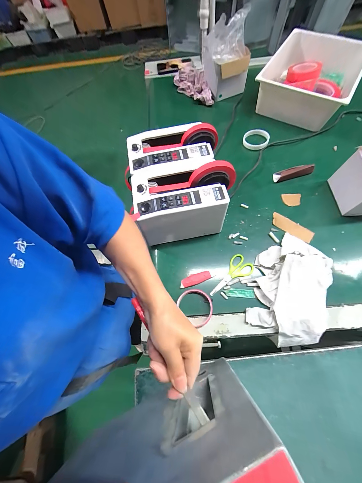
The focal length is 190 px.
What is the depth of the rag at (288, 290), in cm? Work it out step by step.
Edges: (287, 233), (287, 347)
True size across the line of sight ≈ 26.5 cm
Size in the image = 347 - 233 = 114 px
Distance from the camera = focal length * true size / size in the image = 190 * 26.5 / 114 = 44.2 cm
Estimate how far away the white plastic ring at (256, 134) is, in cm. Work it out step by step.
Edges: (242, 139), (269, 139)
True size across the line of sight ≈ 9.3 cm
Size in the image = 269 - 242 = 27 px
Distance from the camera = focal length * true size / size in the image = 190 * 9.3 / 27 = 65.4 cm
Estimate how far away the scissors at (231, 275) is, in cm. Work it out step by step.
Edges: (237, 254), (211, 296)
True size across the line of sight ≈ 12.8 cm
Size in the image = sqrt((237 - 211)^2 + (296 - 254)^2) = 49 px
Distance from the camera = focal length * true size / size in the image = 190 * 12.8 / 49 = 49.6 cm
